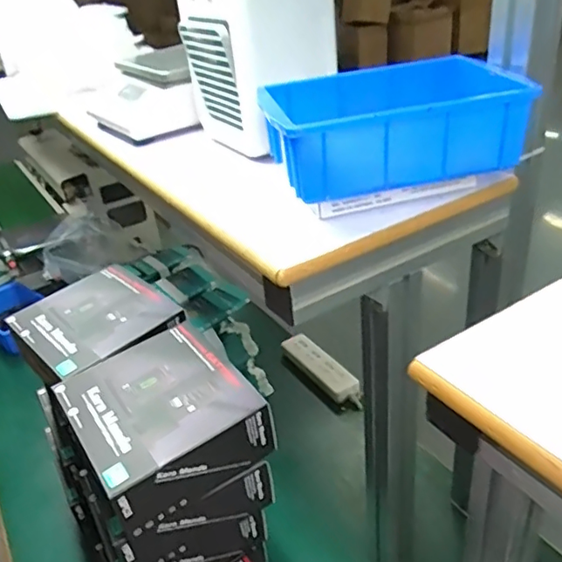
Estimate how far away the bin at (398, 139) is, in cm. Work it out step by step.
Edge pixels: (268, 139), (541, 93)
True size ≈ 23.7 cm
Size in pixels = √((541 − 268)² + (139 − 93)²) = 277 px
Focal length ≈ 560 px
Distance from the camera = focal length × true size ÷ size in pixels = 560 × 23.7 ÷ 277 = 47.9 cm
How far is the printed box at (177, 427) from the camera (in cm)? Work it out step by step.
Edge pixels: (83, 466), (250, 383)
True size ≈ 18.5 cm
Size in pixels = √((250 − 83)² + (466 − 383)²) = 186 px
Distance from the camera = focal length × true size ÷ size in pixels = 560 × 18.5 ÷ 186 = 55.7 cm
